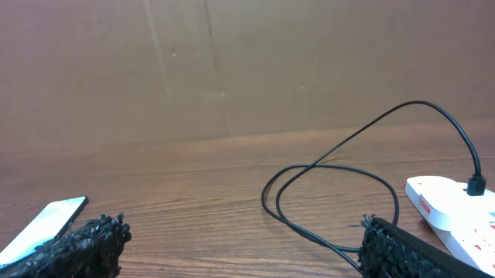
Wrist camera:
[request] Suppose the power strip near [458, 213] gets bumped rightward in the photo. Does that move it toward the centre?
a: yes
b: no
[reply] b
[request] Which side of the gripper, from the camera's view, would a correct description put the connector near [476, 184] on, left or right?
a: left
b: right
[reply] b
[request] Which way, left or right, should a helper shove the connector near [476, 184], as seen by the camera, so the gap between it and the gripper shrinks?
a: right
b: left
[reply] b
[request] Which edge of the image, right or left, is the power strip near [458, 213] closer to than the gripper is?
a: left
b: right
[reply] b
